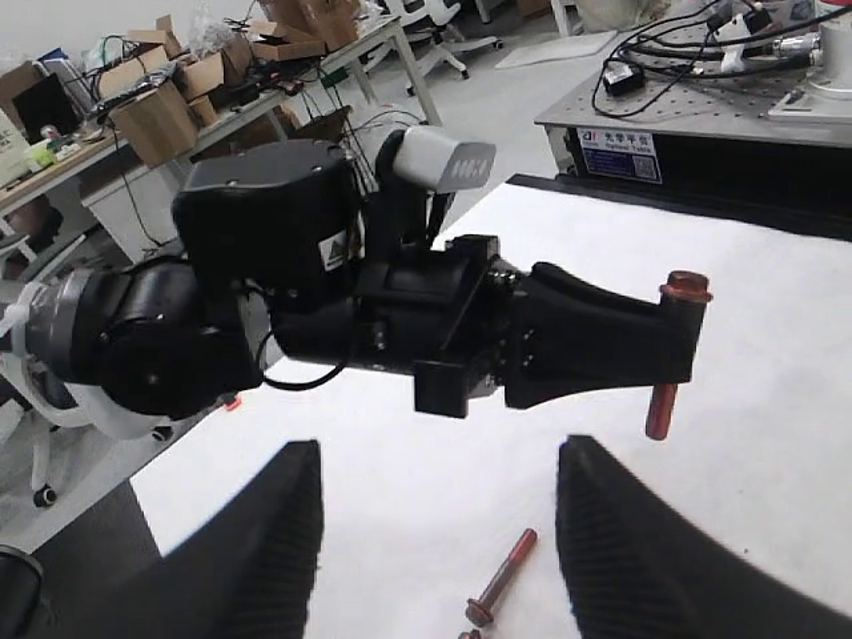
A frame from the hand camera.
closer: the cardboard box located at x=157, y=125 or the white cloth located at x=430, y=495 = The white cloth.
width across the cardboard box located at x=157, y=125 = 21.4 centimeters.
the copper bolt located at x=481, y=609 depth value = 42.0 centimeters.
